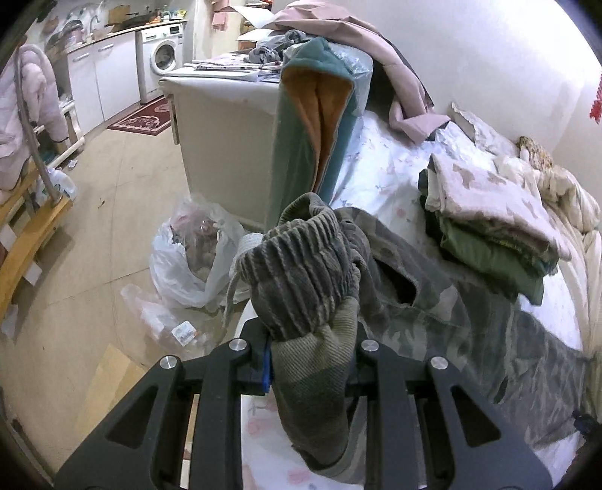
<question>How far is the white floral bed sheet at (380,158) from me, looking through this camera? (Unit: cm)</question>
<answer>Seen from the camera, the white floral bed sheet at (380,158) lies at a depth of 42cm.</answer>
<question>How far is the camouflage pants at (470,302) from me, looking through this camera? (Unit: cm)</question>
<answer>Seen from the camera, the camouflage pants at (470,302) lies at a depth of 26cm.</answer>
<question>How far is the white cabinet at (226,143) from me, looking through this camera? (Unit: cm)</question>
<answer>Seen from the camera, the white cabinet at (226,143) lies at a depth of 47cm.</answer>
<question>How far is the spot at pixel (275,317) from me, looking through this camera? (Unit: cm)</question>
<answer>Seen from the camera, the spot at pixel (275,317) lies at a depth of 8cm.</answer>
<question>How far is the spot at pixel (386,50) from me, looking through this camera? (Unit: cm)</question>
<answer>Seen from the camera, the spot at pixel (386,50) lies at a depth of 47cm.</answer>
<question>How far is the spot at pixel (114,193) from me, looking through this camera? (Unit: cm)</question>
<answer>Seen from the camera, the spot at pixel (114,193) lies at a depth of 88cm.</answer>
